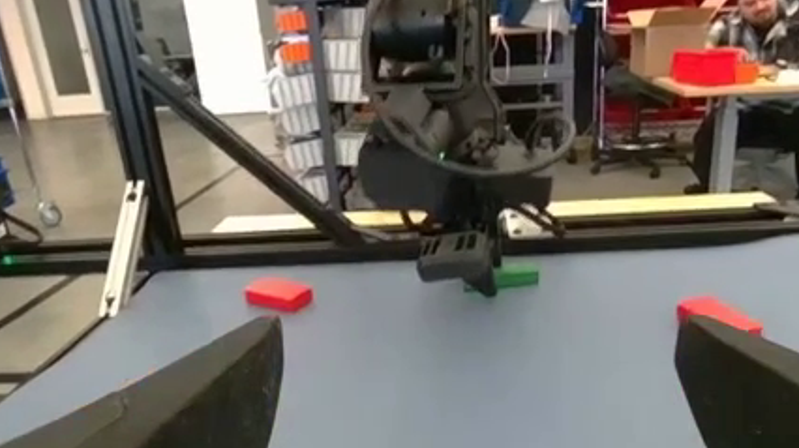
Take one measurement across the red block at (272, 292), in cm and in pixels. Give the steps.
Physical size ≈ 6.5 cm
Edges: (246, 287), (311, 300)
Size in pixels = √((311 - 246)² + (300 - 287)²) = 66 px
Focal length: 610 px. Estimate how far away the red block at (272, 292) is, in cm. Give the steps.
Depth = focal length · physical size / size in pixels = 610 · 6.5 / 66 = 60.1 cm
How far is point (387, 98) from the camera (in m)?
0.422
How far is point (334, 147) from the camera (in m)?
2.639
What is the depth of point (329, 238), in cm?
67.4
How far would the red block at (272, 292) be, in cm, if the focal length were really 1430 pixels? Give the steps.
Depth = focal length · physical size / size in pixels = 1430 · 6.5 / 66 = 140.8 cm
